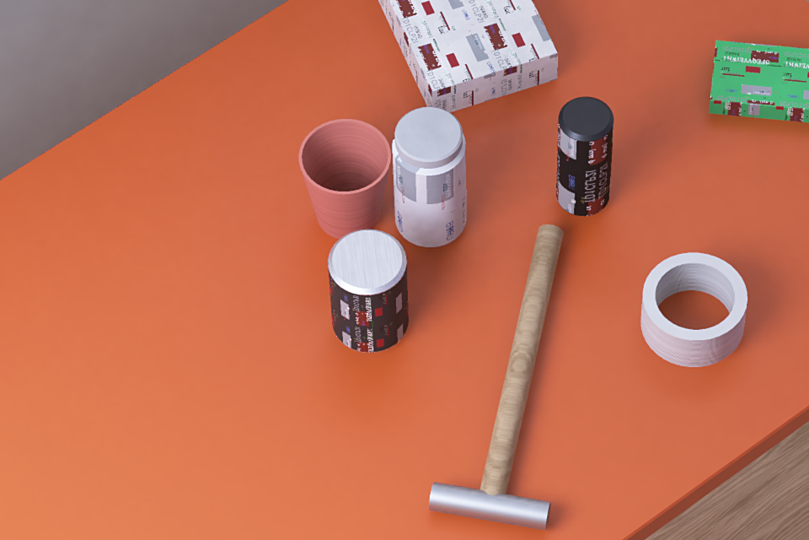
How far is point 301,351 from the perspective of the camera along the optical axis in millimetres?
3247

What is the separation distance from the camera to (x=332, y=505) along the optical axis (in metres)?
3.153

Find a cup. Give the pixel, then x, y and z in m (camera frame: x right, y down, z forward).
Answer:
(345, 175), at (-0.058, -0.094, 3.332)

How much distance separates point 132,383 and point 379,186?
303 mm

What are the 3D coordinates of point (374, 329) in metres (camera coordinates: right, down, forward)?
(-0.028, 0.056, 3.206)

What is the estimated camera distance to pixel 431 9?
3415mm

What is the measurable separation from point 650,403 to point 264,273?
0.401 meters

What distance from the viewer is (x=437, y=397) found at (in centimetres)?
321.5

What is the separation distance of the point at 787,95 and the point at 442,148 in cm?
39.6

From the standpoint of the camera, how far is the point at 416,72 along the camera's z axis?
133.94 inches

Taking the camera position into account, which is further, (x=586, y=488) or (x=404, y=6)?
(x=404, y=6)

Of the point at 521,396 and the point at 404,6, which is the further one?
the point at 404,6

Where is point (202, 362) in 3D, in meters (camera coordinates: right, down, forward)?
(-0.194, 0.089, 3.243)

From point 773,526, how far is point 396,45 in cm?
99.6

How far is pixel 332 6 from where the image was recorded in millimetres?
3478

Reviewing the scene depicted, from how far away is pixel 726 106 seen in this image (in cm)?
337.9

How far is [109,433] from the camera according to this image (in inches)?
126.03
